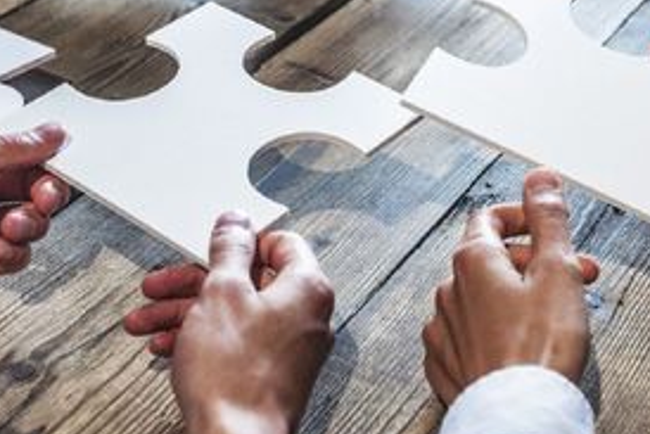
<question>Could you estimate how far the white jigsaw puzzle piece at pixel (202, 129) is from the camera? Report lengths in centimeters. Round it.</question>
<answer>75</answer>
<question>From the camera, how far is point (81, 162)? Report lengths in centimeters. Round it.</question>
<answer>73</answer>
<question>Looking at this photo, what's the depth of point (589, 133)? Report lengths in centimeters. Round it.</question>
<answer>75</answer>
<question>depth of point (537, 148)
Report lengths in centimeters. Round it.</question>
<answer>75</answer>
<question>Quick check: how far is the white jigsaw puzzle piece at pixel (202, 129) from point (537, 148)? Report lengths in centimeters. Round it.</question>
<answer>18</answer>
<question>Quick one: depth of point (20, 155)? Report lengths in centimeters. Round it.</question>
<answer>71</answer>
